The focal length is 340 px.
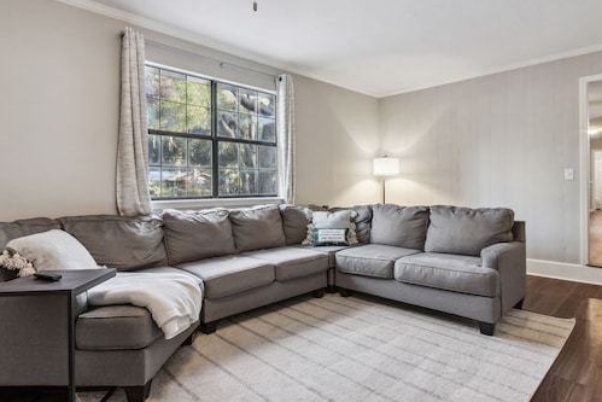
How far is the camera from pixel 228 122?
12.6ft

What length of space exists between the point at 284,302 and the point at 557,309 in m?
2.38

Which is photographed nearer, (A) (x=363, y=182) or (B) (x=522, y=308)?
(B) (x=522, y=308)

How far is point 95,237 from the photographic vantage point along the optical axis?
2.57m

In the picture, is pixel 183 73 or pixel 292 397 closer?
pixel 292 397

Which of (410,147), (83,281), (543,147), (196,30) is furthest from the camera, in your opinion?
(410,147)

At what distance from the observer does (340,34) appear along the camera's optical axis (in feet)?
10.9

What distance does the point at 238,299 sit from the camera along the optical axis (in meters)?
2.70

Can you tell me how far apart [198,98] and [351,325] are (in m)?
2.65

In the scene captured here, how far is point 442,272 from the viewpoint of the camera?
2.59 meters

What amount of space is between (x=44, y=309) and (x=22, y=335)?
0.16m

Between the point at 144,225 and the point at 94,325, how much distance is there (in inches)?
48.0

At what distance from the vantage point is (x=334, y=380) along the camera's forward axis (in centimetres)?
191

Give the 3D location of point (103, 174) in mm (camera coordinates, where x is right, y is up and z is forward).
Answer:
(-1645, 228, 2960)

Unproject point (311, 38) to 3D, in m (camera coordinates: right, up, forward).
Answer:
(0.12, 1.65, 3.42)

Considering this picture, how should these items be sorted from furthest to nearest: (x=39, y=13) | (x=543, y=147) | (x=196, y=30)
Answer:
1. (x=543, y=147)
2. (x=196, y=30)
3. (x=39, y=13)

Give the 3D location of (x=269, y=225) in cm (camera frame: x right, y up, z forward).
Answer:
(-31, -24, 355)

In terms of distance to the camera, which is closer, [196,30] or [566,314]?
[566,314]

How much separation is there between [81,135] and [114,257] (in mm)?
1059

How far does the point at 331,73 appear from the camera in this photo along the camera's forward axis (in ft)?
14.8

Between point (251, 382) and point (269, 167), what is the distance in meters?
2.72

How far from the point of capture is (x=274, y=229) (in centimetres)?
357

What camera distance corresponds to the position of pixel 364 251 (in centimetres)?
326
